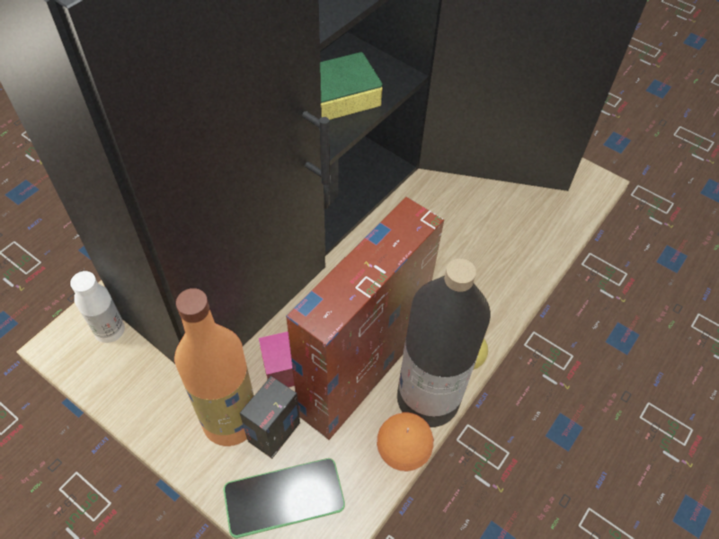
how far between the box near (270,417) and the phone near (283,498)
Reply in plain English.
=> About 115 mm apart.
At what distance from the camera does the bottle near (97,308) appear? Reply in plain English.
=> The bottle near (97,308) sits about 931 mm away.
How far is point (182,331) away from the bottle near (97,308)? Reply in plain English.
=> About 155 mm, straight-line.
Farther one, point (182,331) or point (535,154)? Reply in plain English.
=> Point (535,154) lies farther out.
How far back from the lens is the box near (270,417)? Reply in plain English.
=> I'd estimate 842 mm.
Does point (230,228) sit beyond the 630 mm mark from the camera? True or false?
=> true
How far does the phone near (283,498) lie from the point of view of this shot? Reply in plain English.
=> Its depth is about 877 mm.
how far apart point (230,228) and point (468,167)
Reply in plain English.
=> 518 mm
